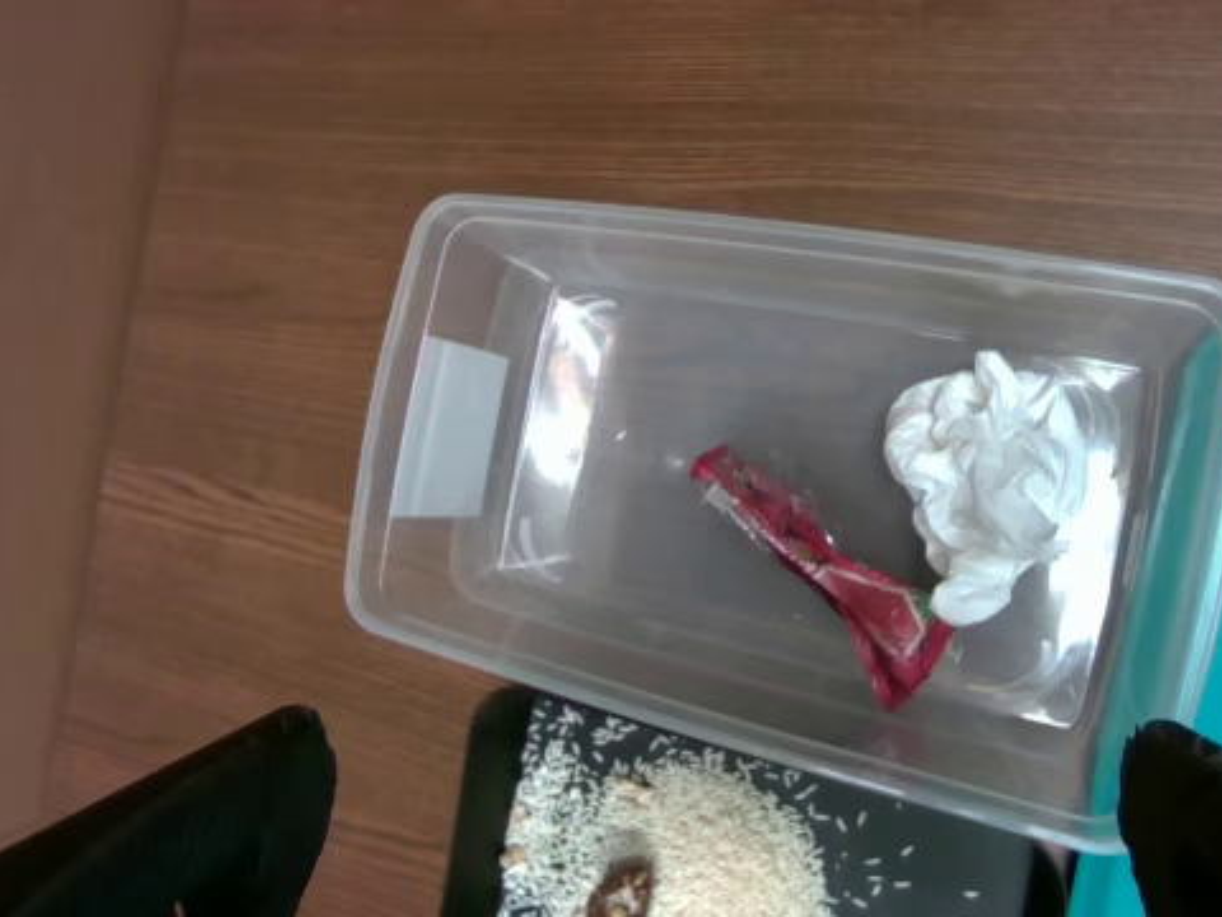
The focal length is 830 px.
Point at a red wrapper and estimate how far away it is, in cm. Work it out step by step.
Position in the image: (899, 638)
Edges: (738, 456), (927, 677)
Apparent span = sqrt((927 - 738)^2 + (677 - 456)^2) = 291 px
True span: about 12.5 cm
Depth = focal length * true span / apparent span = 830 * 12.5 / 291 = 35.7 cm
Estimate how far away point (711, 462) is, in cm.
35.6
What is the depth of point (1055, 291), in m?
0.278
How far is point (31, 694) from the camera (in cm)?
52.5
